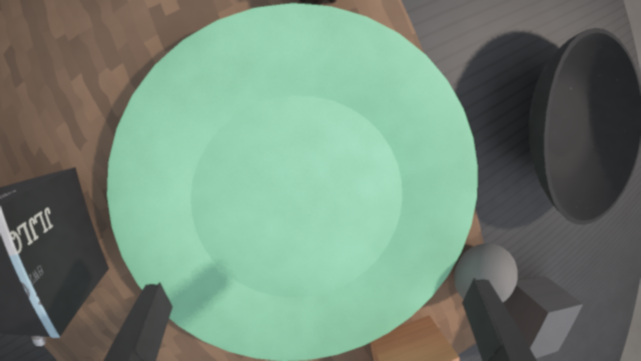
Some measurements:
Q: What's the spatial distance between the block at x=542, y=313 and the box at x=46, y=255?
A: 11.8 inches
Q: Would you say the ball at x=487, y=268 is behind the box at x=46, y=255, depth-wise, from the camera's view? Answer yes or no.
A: yes
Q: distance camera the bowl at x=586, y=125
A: 7.8 inches
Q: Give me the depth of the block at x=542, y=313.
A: 7.2 inches
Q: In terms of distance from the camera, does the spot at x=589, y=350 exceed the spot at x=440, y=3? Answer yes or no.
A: yes
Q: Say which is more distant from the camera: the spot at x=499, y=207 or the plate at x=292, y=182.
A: the spot at x=499, y=207
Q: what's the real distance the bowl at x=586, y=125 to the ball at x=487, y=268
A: 5.8 inches
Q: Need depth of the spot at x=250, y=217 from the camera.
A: 6.7 inches
